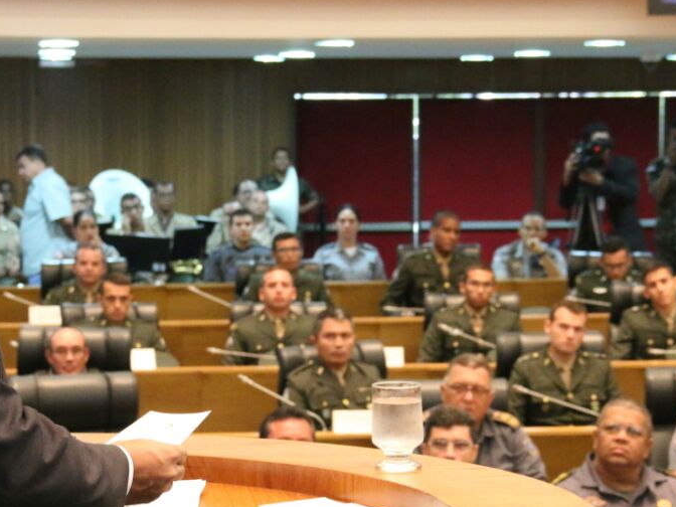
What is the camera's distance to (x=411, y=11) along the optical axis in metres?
8.07

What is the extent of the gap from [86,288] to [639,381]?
3.39 meters

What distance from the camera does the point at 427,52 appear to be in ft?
32.9

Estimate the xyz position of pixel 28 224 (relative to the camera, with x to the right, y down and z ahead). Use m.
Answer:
(-2.32, -0.21, 10.92)

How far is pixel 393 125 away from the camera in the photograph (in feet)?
44.0

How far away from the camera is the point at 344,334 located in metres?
6.28

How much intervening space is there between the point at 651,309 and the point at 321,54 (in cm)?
340

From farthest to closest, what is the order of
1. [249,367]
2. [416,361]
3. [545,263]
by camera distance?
[545,263] > [416,361] > [249,367]

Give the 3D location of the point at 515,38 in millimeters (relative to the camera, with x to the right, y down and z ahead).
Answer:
(1001, -1209, 8236)

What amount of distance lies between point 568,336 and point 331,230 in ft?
23.0

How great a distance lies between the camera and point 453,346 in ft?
24.9

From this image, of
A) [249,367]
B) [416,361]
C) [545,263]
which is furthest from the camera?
[545,263]

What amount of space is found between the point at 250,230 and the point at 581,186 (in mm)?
2648

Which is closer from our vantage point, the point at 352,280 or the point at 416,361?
the point at 416,361

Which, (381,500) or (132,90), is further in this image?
(132,90)

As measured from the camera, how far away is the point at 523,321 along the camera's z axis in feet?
27.0

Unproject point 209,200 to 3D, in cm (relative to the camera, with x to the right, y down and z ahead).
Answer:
(-117, -48, 1331)

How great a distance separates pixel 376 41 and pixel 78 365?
10.4 feet

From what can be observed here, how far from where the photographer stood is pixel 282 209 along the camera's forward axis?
41.2ft

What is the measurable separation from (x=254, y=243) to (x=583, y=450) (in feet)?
17.2

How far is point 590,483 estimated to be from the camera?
427 centimetres

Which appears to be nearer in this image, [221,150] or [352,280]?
[352,280]

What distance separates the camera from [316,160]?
1340 cm
